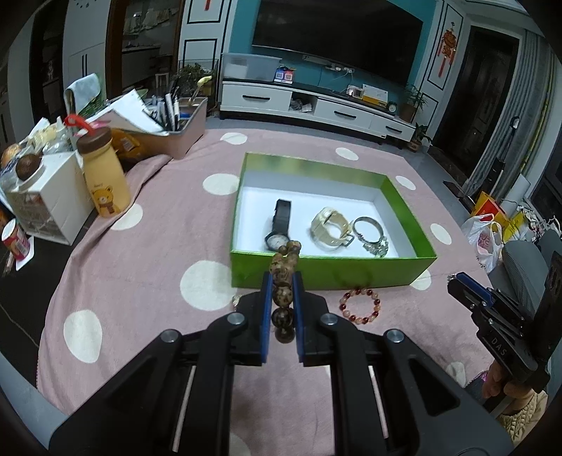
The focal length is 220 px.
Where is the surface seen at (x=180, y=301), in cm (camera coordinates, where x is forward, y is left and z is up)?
(22.0, 11.8, -9.3)

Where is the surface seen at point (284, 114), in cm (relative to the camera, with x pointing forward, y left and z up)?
(175.5, -3.3, 95.6)

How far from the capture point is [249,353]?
64 millimetres

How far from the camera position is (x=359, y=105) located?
171.2 cm

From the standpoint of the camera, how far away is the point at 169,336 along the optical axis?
0.208ft

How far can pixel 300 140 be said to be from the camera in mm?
562

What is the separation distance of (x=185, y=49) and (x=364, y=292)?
227.5 cm

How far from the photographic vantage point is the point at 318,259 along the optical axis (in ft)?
0.70

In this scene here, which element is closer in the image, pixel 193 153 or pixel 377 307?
pixel 377 307

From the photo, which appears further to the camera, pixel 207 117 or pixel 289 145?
pixel 207 117

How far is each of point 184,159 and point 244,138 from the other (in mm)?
178

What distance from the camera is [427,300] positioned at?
27.4cm

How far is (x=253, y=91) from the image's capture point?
156.4cm

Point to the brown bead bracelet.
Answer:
[283, 276]

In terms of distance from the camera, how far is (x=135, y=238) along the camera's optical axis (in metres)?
0.26

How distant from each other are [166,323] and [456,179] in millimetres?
2962

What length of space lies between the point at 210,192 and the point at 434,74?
9.484 ft

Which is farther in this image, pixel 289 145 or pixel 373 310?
pixel 289 145
